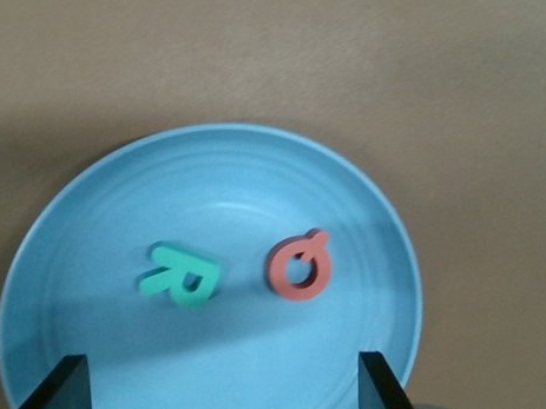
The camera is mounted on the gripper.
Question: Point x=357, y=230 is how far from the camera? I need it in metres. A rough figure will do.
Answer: 0.23m from the camera.

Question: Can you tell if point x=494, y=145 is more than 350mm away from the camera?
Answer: Nope

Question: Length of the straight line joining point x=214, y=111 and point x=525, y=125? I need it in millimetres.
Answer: approx 174mm

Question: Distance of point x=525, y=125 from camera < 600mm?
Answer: Yep

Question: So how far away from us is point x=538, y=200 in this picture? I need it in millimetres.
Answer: Its depth is about 269mm.

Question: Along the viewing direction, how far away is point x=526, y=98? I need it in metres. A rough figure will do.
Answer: Estimated at 0.26m.

